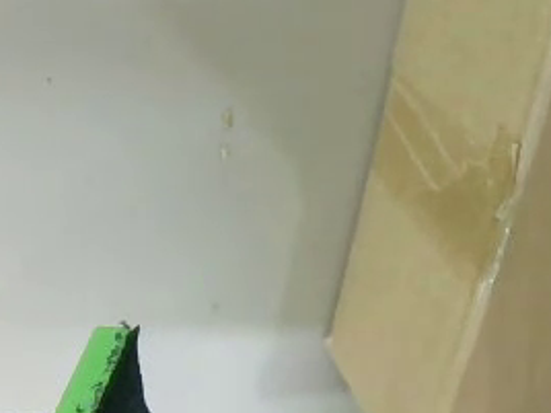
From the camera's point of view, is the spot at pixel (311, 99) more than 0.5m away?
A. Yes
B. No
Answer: B
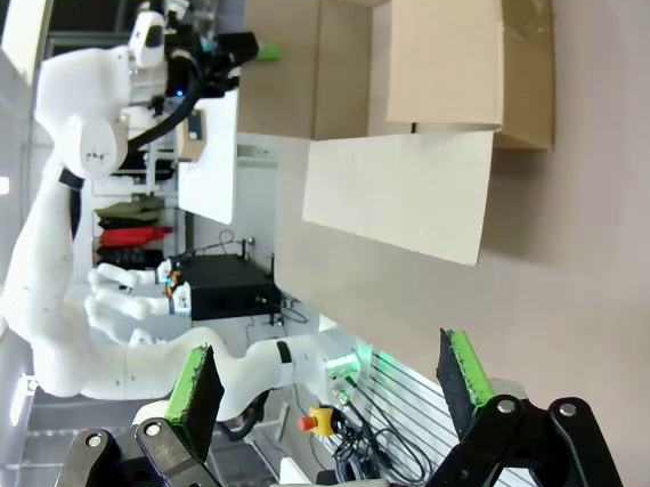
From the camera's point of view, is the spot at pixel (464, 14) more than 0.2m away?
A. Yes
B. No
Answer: A
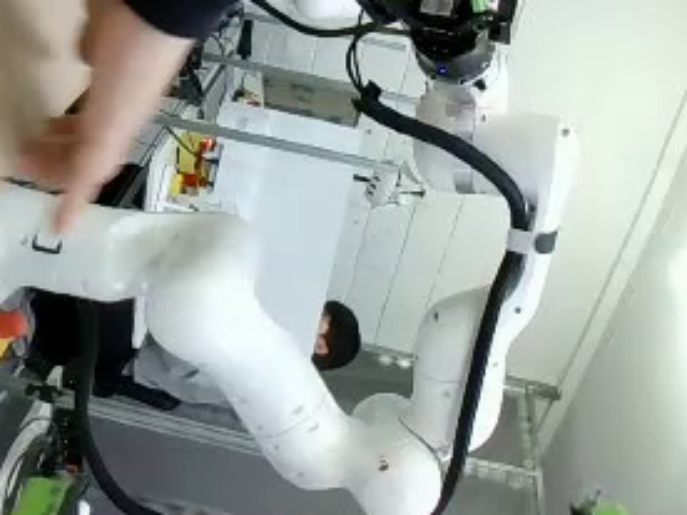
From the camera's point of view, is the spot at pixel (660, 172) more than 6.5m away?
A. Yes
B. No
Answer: B
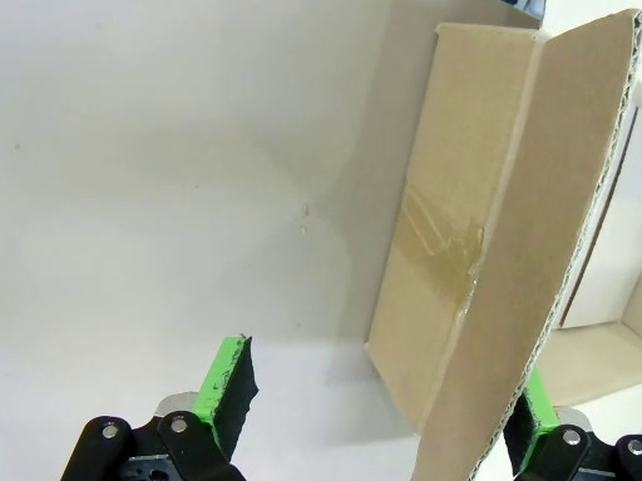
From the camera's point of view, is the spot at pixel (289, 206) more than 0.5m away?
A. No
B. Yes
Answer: A
